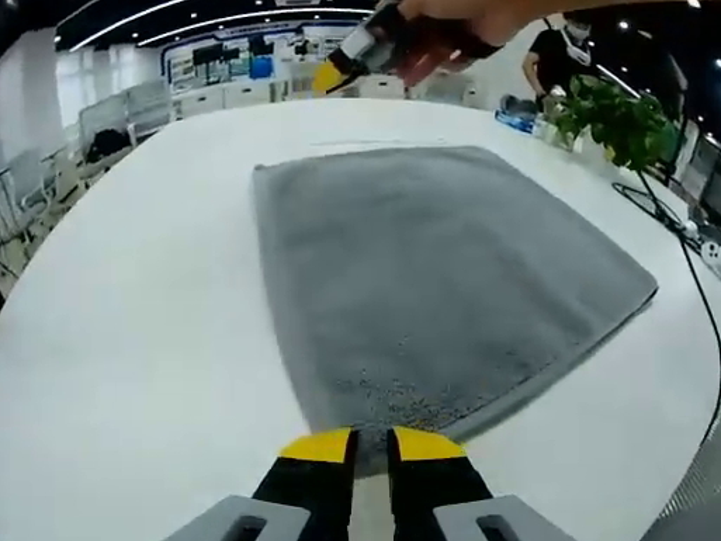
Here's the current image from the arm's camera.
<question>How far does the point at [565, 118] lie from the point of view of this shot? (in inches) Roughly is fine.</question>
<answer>24 inches</answer>
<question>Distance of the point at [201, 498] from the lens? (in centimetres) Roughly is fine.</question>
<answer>9 centimetres</answer>
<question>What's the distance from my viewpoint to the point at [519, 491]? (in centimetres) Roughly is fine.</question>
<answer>10 centimetres</answer>
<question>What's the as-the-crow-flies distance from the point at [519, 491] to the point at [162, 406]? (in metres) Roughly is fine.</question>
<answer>0.19 metres</answer>
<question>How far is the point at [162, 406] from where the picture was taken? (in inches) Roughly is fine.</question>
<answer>5 inches</answer>
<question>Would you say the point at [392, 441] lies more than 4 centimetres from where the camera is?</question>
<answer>yes</answer>
